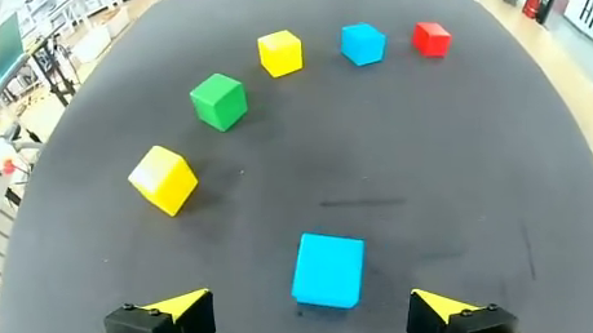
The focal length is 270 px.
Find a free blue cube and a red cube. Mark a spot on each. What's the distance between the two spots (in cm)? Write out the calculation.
Free blue cube: pixel (331, 262), depth: about 12.4 cm
Red cube: pixel (432, 39), depth: about 23.7 cm
Difference across the image: about 22.9 cm
Depth difference = 23.7 - 12.4 = 11.3 cm
Total distance = sqrt(difference across the image^2 + depth difference^2) = sqrt(22.9^2 + 11.3^2) = 25.5 cm
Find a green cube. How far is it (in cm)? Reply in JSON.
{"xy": [218, 98], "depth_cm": 17.7}
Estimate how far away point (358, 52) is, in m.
0.228
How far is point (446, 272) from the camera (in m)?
0.149
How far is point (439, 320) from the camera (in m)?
0.075
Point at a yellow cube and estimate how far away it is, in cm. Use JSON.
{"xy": [162, 176], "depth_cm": 14.5}
